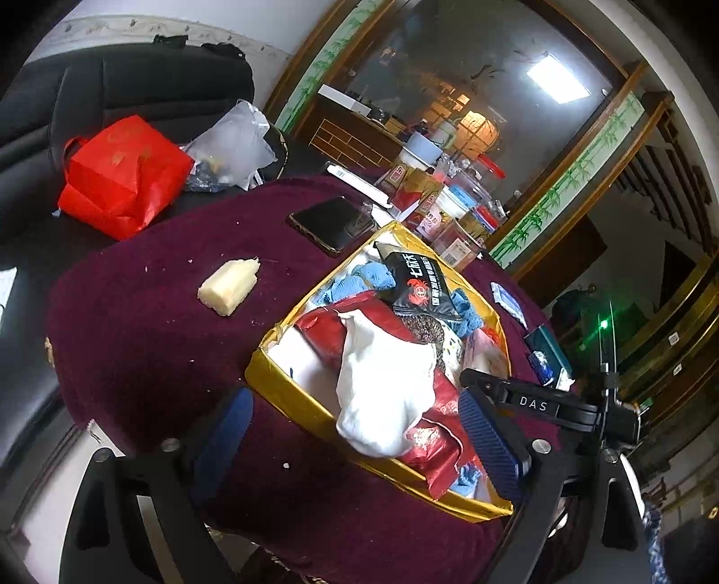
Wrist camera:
What's the z-distance of the pale yellow sponge block seen at (230, 285) from the camera? Round it.
Answer: 17 cm
Can you tell how far the dark red tablecloth seen at (135, 337) is from the camera? Round it.
Answer: 12 cm
In this picture, how far from the camera is point (356, 97)? Round it.
Answer: 124 cm
